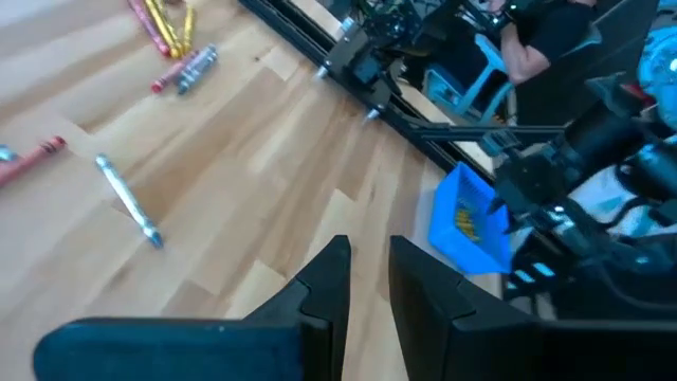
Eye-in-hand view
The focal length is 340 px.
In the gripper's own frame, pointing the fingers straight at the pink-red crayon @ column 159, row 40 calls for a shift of 21.5 cm to the left and 8.6 cm up.
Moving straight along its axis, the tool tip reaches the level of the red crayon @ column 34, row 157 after 15.2 cm.
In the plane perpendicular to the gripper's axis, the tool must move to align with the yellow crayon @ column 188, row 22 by 20.0 cm to the left and 11.0 cm up.
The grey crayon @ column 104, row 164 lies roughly 27.2 cm from the fingertips.
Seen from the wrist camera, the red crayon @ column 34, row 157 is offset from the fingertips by 24.2 cm to the left.
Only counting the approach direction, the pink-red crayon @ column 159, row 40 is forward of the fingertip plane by 31.9 cm.
